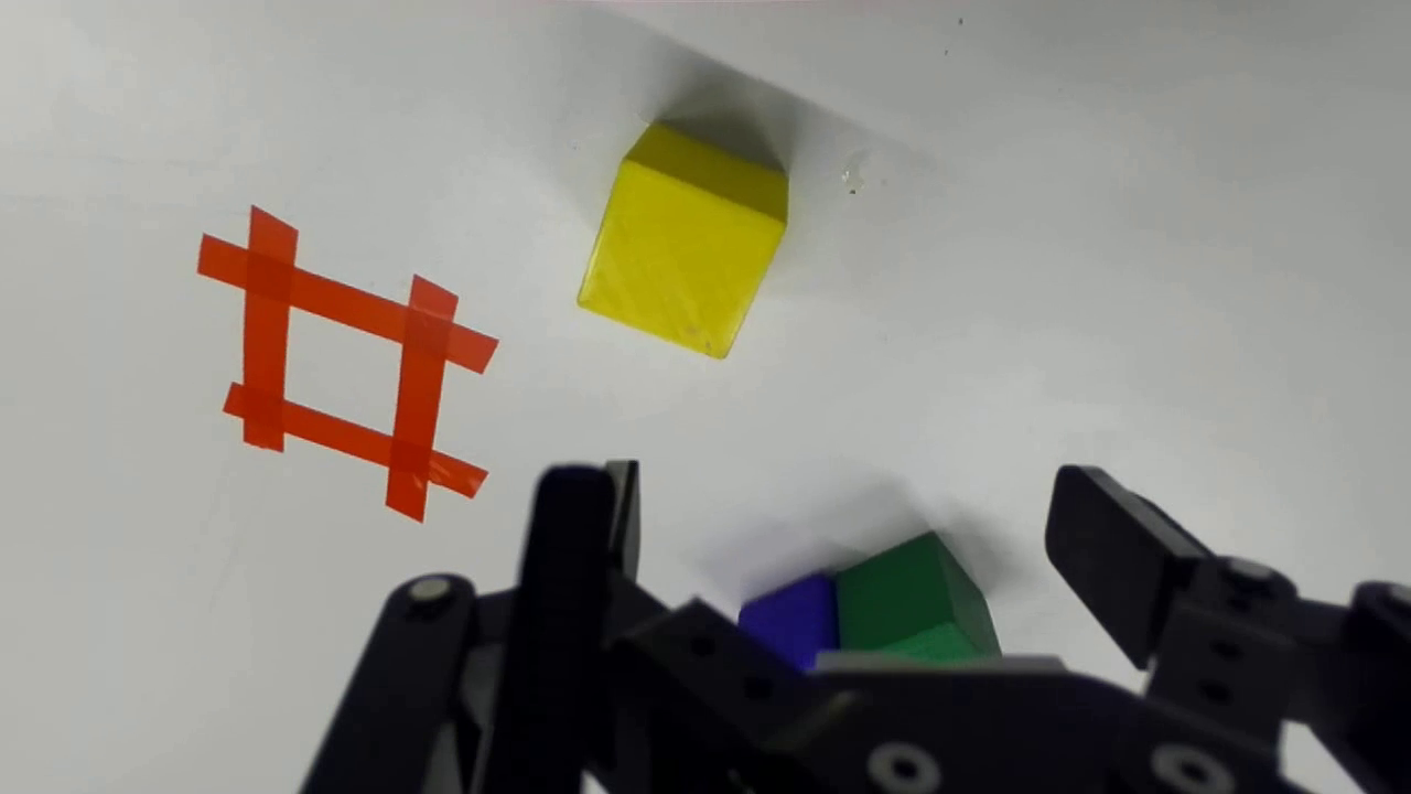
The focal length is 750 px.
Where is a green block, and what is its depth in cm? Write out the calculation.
Position in the image: (913, 613)
Edges: (838, 612), (981, 592)
Size in the image = √((981 - 838)² + (612 - 592)²) = 144 px
Real size ≈ 6.2 cm
Distance = focal length · real size / size in the image = 750 · 6.2 / 144 = 32.3 cm
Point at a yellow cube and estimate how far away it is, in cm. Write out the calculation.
Position in the image: (698, 205)
Edges: (607, 209), (764, 272)
Size in the image = √((764 - 607)² + (272 - 209)²) = 169 px
Real size ≈ 4.9 cm
Distance = focal length · real size / size in the image = 750 · 4.9 / 169 = 21.7 cm
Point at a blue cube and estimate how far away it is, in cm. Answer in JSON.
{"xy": [790, 615], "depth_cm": 33.2}
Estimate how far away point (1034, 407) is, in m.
0.290
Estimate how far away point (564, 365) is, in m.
0.304
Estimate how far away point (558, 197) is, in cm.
26.9
